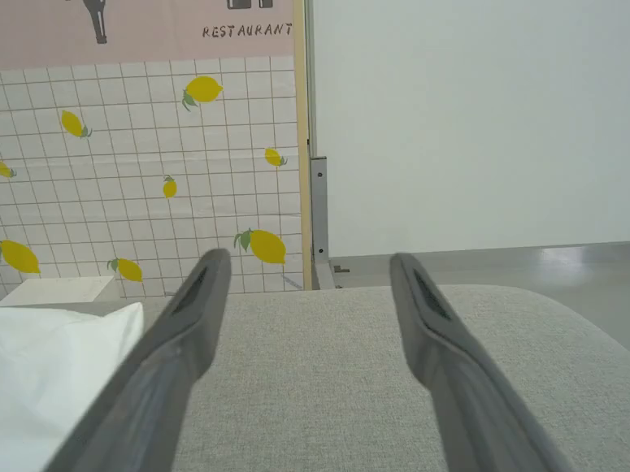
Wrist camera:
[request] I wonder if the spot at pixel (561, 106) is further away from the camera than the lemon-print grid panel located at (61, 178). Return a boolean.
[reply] true
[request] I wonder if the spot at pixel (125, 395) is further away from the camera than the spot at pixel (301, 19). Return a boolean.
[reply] false
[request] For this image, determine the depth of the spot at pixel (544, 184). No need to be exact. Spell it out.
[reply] one hundred nine centimetres
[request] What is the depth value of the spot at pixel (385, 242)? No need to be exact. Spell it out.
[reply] one hundred thirteen centimetres
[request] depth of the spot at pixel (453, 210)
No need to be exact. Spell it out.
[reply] one hundred eleven centimetres
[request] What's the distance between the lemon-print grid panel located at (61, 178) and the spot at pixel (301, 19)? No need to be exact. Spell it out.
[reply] sixty-two centimetres
